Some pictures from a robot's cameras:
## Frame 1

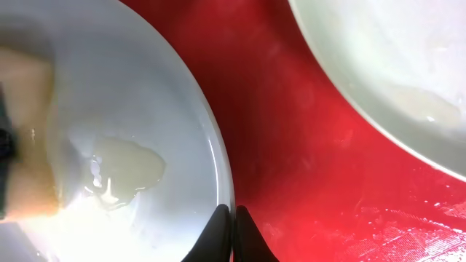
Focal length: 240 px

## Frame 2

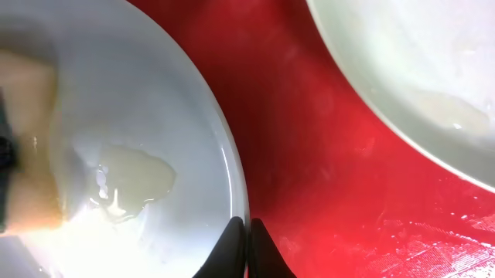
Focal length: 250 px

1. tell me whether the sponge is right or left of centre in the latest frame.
Left.
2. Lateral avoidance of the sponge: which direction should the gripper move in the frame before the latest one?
Right.
